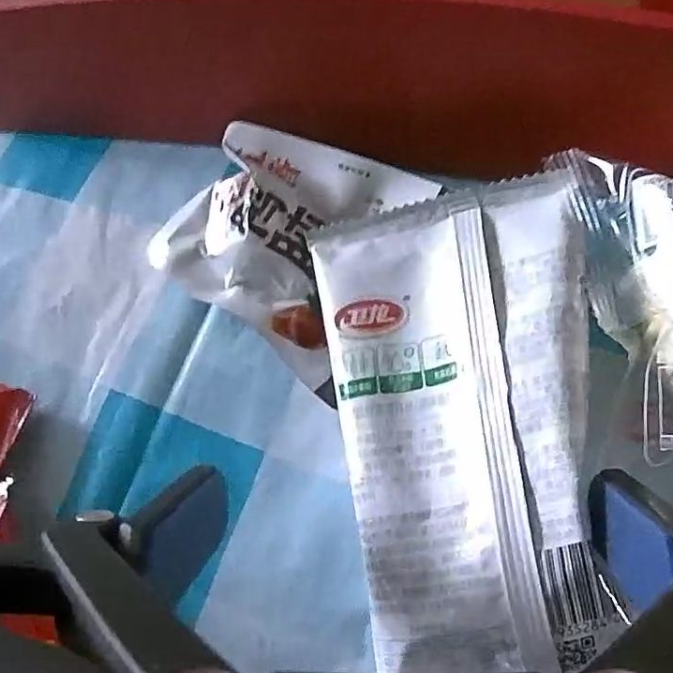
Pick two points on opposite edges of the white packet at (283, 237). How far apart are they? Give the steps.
Physical size ≈ 5.6 cm
Edge pixels: (237, 315), (335, 149)
Size in the image = sqrt((335 - 237)^2 + (315 - 149)^2) = 193 px
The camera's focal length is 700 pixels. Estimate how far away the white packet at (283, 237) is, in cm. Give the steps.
Depth = focal length * physical size / size in the image = 700 * 5.6 / 193 = 20.3 cm
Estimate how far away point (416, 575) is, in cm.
14.8
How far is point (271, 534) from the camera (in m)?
0.176
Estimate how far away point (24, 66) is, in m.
0.213
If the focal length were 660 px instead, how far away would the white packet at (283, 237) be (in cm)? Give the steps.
Depth = focal length * physical size / size in the image = 660 * 5.6 / 193 = 19.2 cm
